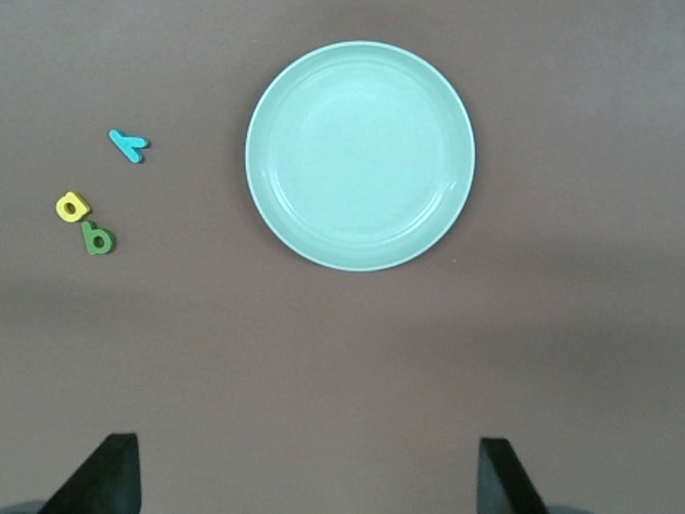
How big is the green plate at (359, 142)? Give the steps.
Actual span ≈ 19.8 cm
Opposite edges: (360, 42), (360, 270)
Span in the image = 270 − 42 = 228 px
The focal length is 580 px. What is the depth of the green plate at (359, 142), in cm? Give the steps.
Distance = focal length × actual span / span in the image = 580 × 19.8 / 228 = 50.4 cm
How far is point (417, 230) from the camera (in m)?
0.53
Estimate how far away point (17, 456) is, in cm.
59.9
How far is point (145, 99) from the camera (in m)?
0.51
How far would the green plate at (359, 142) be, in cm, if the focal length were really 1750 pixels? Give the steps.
Distance = focal length × actual span / span in the image = 1750 × 19.8 / 228 = 152.0 cm
